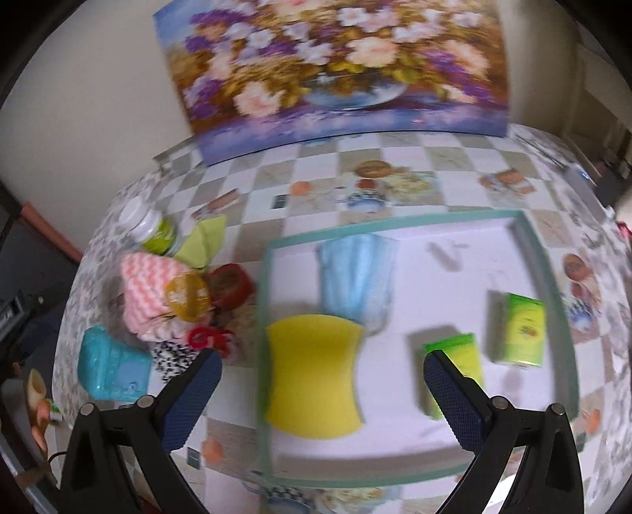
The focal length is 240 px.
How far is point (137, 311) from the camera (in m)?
0.222
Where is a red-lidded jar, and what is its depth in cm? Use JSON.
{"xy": [228, 284], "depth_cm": 27.5}
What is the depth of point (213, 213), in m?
0.343
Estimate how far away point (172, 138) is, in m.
0.461
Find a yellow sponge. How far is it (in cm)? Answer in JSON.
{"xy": [311, 375], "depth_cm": 17.0}
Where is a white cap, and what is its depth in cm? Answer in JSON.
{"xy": [134, 211], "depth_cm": 24.2}
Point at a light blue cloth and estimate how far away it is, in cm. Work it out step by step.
Location: (355, 276)
Endpoints: (319, 282), (391, 282)
Apparent span = 391 - 319 = 72 px
Physical span ~ 6.7 cm
Depth = focal length * physical span / apparent span = 240 * 6.7 / 72 = 22.3 cm
